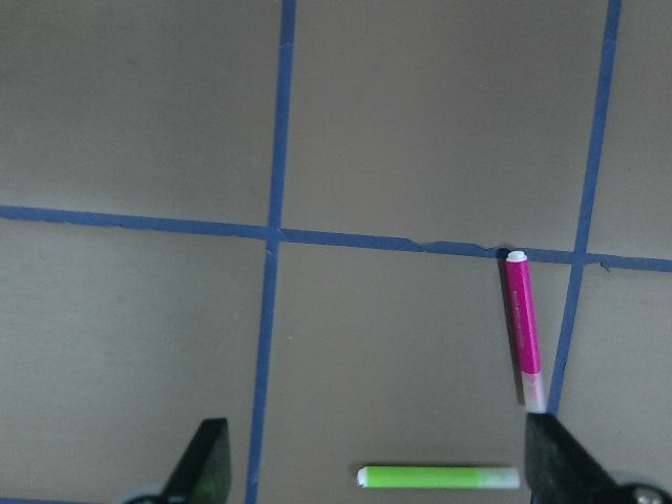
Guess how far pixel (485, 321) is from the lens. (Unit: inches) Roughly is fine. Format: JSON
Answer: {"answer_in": 15}
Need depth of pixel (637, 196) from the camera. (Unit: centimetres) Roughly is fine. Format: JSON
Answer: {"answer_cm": 36}
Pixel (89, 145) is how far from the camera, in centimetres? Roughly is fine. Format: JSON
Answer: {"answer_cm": 34}
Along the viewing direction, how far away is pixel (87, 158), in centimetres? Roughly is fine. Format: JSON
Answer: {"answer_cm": 34}
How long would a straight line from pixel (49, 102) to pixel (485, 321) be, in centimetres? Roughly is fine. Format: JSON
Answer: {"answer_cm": 35}
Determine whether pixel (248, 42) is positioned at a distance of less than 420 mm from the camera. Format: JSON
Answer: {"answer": true}
